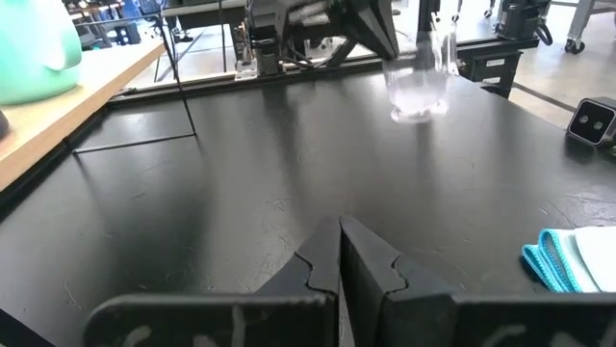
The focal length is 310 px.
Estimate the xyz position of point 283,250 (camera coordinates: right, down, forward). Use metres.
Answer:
(-0.025, 0.067, 0.285)

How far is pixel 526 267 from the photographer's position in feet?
0.795

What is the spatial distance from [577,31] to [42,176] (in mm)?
4659

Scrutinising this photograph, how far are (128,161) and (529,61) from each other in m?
4.288

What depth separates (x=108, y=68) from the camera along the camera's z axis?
325 mm

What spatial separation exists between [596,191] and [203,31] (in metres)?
1.379

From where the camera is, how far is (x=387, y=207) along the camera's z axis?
1.047 feet

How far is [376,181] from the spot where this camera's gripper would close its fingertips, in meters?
0.257

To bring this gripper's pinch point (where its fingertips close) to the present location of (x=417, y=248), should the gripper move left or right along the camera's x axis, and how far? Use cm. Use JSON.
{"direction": "right", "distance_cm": 8.3}

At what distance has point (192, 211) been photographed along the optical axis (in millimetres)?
347

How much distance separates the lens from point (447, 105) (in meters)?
0.511

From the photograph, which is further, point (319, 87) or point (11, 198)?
point (319, 87)

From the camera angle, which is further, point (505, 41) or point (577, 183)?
point (505, 41)

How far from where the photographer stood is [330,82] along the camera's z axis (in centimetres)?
67.7

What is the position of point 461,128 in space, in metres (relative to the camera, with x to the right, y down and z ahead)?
(0.215, -0.068, 0.443)

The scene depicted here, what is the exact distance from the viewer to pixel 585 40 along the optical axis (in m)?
3.857

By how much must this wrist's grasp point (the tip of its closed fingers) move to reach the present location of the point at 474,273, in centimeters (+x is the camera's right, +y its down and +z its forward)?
(11.9, 5.7, 13.4)

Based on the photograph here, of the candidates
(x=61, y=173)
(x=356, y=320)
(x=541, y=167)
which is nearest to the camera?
(x=356, y=320)

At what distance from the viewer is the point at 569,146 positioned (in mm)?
373

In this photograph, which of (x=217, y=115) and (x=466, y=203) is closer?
(x=466, y=203)

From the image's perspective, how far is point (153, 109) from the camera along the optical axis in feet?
2.143

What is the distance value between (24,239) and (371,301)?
42.8 cm

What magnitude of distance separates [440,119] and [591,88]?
10.758 ft

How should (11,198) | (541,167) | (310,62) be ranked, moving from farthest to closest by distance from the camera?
(310,62), (11,198), (541,167)

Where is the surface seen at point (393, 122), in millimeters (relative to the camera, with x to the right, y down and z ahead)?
(127, -82, 479)

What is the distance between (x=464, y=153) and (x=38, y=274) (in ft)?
1.560

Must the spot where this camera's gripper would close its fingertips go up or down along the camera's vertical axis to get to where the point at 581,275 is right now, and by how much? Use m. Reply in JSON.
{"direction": "down", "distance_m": 0.048}
